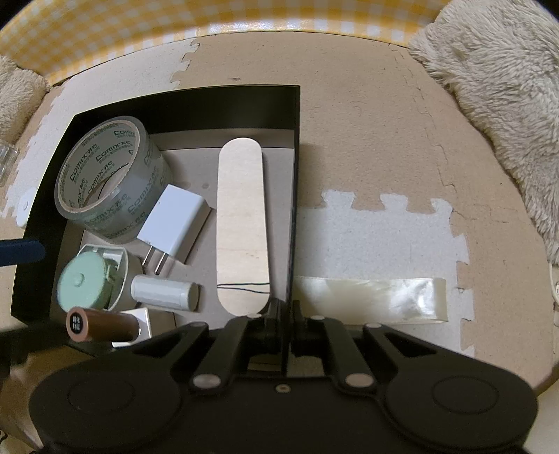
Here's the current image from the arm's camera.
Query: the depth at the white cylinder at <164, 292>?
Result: ~0.150 metres.
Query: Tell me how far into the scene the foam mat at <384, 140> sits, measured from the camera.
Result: ~0.215 metres.
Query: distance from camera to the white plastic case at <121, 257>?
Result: ~0.154 metres.
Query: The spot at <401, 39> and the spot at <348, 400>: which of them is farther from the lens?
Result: The spot at <401, 39>.
